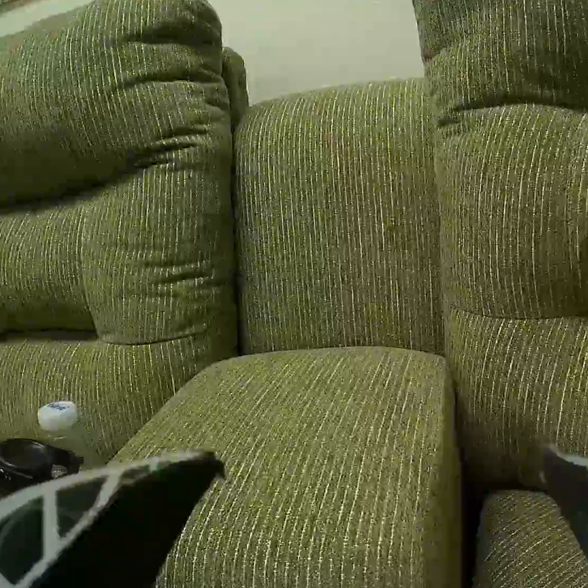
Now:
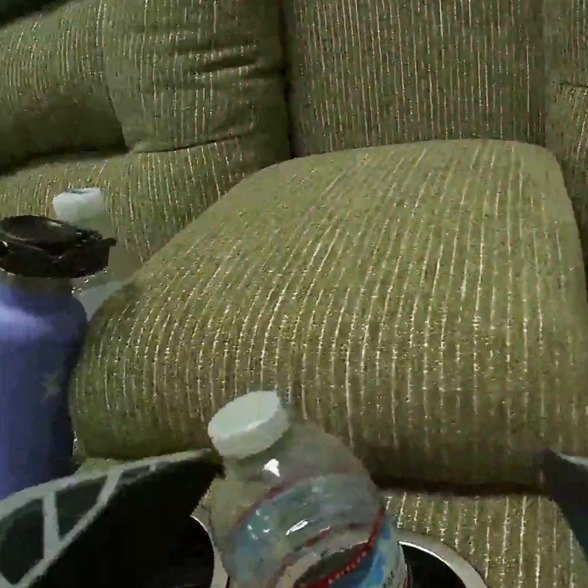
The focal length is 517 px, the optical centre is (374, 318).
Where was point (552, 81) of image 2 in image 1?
[445, 300]
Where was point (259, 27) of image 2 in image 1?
[213, 247]
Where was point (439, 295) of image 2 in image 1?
[323, 517]
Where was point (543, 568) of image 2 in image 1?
out of view
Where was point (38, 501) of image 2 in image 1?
on the gripper
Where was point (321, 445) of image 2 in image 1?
out of view
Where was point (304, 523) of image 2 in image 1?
out of view
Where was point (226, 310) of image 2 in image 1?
hidden
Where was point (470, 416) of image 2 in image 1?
out of view
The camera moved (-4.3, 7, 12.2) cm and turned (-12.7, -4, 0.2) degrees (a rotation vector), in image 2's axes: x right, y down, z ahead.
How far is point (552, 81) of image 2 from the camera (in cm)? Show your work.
Same point in image 1: (445, 300)
Lens distortion: too large to triangulate
Depth ≈ 48.7 cm
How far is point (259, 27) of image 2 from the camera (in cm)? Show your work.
Same point in image 1: (213, 247)
Lens distortion: too large to triangulate
Depth ≈ 53.8 cm
